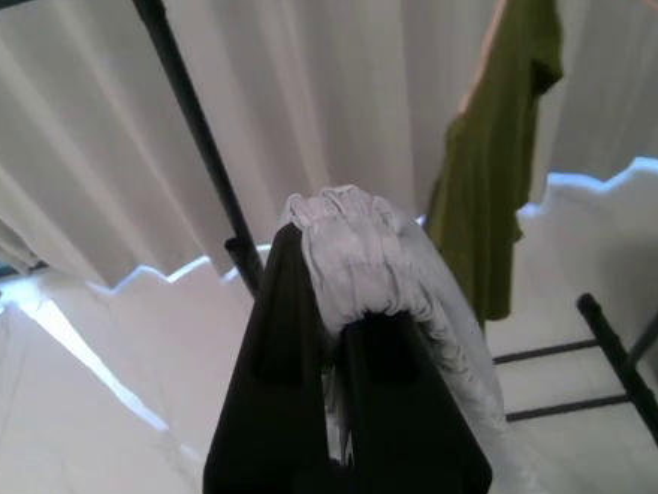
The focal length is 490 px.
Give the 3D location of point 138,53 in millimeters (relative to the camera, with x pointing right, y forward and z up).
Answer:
(-420, 1025, 427)

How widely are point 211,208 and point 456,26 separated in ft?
2.58

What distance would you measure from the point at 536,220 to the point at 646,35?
533mm

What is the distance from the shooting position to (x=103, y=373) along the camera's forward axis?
1.39m

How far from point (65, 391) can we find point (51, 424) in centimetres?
9.9

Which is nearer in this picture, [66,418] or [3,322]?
[66,418]

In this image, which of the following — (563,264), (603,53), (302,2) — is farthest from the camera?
(563,264)

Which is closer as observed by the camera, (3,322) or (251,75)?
(251,75)

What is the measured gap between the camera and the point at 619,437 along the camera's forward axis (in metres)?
1.13

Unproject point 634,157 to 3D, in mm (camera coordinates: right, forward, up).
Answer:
(879, 1509, 258)

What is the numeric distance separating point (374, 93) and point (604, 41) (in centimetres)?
52.9

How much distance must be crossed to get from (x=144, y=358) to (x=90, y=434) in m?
0.25

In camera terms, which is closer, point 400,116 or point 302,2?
point 302,2

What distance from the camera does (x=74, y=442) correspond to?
1274 millimetres

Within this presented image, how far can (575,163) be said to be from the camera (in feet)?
4.93

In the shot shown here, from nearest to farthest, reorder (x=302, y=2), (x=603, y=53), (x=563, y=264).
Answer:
(x=302, y=2)
(x=603, y=53)
(x=563, y=264)

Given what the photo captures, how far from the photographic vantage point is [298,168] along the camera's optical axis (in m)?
1.36

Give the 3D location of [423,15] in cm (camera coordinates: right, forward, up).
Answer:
(20.0, 106.9, 49.7)

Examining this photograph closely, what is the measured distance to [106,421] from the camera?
4.271ft

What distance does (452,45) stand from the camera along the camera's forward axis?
44.90 inches

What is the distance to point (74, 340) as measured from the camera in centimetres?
147.9

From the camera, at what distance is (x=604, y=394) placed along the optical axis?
3.887 ft

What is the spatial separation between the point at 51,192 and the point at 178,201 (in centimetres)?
35.4
